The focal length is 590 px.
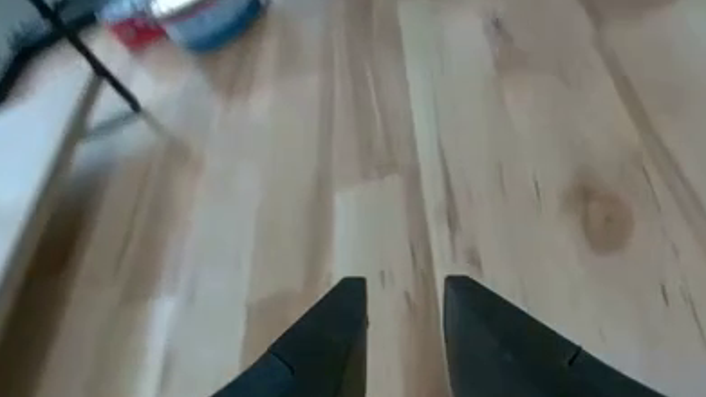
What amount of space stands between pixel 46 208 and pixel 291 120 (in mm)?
146

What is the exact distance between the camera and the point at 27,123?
15.53 inches

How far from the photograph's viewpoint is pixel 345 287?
99 mm

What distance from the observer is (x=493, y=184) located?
0.240 metres

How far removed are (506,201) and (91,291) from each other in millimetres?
229

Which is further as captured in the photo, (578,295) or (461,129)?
(461,129)

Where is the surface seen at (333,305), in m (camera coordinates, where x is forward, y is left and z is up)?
(0.090, 0.003, -0.016)

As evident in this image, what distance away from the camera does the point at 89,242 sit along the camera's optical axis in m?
0.352

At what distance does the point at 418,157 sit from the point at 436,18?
0.106m

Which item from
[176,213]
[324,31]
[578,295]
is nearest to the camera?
[578,295]

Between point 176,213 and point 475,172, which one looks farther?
point 176,213

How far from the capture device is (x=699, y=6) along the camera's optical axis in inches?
9.78

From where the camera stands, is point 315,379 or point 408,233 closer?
point 315,379

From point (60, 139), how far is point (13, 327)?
11.3 cm

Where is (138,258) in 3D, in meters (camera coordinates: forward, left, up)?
(0.319, 0.117, -0.033)

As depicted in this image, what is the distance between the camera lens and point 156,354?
26.9 centimetres

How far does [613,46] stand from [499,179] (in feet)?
0.271

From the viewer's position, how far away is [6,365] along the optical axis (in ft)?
1.031

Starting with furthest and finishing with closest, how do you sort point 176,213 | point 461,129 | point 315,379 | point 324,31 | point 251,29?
point 251,29 > point 324,31 > point 176,213 > point 461,129 > point 315,379

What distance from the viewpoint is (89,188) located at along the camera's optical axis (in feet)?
1.293

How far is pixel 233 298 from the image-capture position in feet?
0.876

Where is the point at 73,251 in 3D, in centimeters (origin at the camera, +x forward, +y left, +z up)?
(35.5, 17.0, -3.2)

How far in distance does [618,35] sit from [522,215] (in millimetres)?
102
